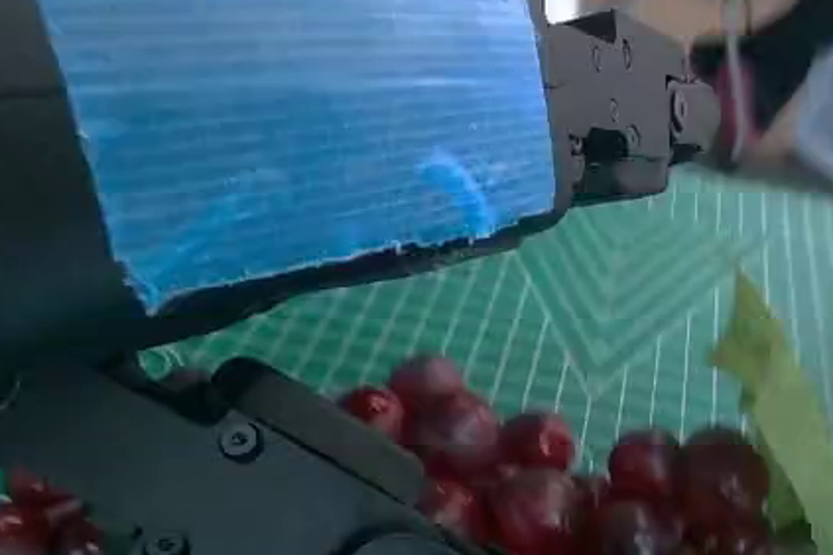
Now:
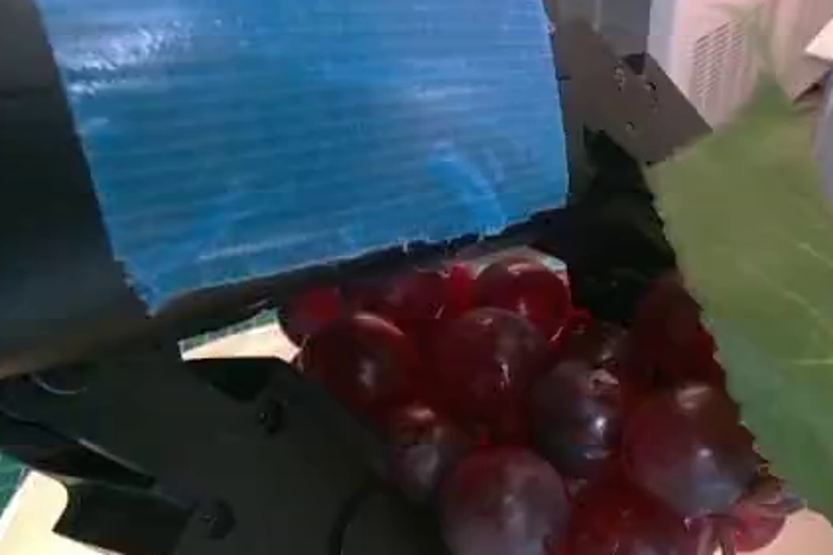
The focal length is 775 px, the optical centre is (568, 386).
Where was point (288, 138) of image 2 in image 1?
on the gripper
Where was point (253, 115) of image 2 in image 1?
on the gripper
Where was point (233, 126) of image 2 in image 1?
on the gripper
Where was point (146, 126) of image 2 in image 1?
on the gripper
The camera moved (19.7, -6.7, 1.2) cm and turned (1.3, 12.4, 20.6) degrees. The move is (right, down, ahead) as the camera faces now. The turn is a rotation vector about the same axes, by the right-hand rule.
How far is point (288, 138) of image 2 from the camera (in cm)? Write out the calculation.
Match in image 1: it moves with the camera, so can't triangulate
Estimated depth ~ 6.1 cm
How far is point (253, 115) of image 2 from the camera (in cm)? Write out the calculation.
Match in image 1: it moves with the camera, so can't triangulate
Estimated depth ~ 5.9 cm
